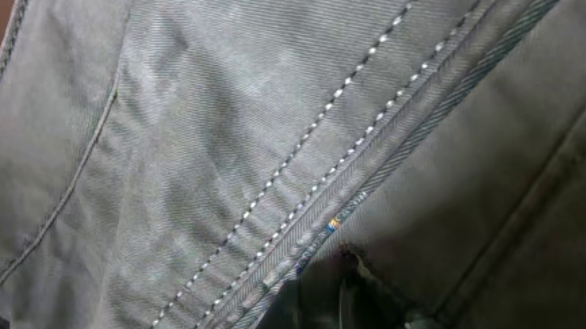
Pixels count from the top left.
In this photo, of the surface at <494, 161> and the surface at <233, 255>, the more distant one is the surface at <233, 255>.
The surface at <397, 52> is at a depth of 0.09 meters.
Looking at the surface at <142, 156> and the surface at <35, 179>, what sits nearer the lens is the surface at <142, 156>.
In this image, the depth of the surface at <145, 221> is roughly 0.12 meters.
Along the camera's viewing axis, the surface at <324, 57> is 0.09 meters out.
